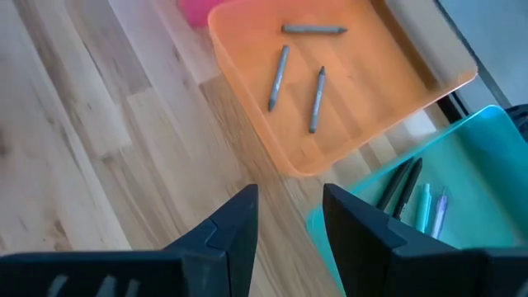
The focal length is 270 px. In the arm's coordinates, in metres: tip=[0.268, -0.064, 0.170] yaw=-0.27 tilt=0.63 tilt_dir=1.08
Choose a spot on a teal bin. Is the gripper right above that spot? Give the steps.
Teal bin: at (487, 181)
Where the gripper would land: (252, 208)
Offset right in the image ≈ 0.309 m
Offset up in the image ≈ 0.036 m
Image right, in the arm's axes = (cos(yaw), sin(yaw)) = (cos(-0.27), sin(-0.27)) = (0.964, -0.267)
Image up, in the arm's axes = (-sin(yaw), cos(yaw)) = (0.267, 0.964)
Move = offset right × image right + offset up × image up = 0.309 × (0.964, -0.267) + 0.036 × (0.267, 0.964) = (0.307, -0.048) m
Goal = tip + move = (0.268, -0.064) + (0.307, -0.048) = (0.575, -0.112) m
Length of the move = √(0.307² + (-0.048)²) = 0.311 m
Lined up (within 0.02 m)? 0.311 ≥ 0.02, so no
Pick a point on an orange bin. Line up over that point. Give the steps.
Orange bin: at (331, 82)
Where the gripper would land: (252, 208)
Offset right in the image ≈ 0.098 m
Offset up in the image ≈ 0.156 m
Image right, in the arm's axes = (cos(yaw), sin(yaw)) = (cos(-0.27), sin(-0.27)) = (0.964, -0.267)
Image up, in the arm's axes = (-sin(yaw), cos(yaw)) = (0.267, 0.964)
Move = offset right × image right + offset up × image up = 0.098 × (0.964, -0.267) + 0.156 × (0.267, 0.964) = (0.136, 0.124) m
Goal = tip + move = (0.268, -0.064) + (0.136, 0.124) = (0.404, 0.060) m
Length of the move = √(0.136² + 0.124²) = 0.184 m
Already lined up (within 0.02 m)? 0.184 ≥ 0.02, so no
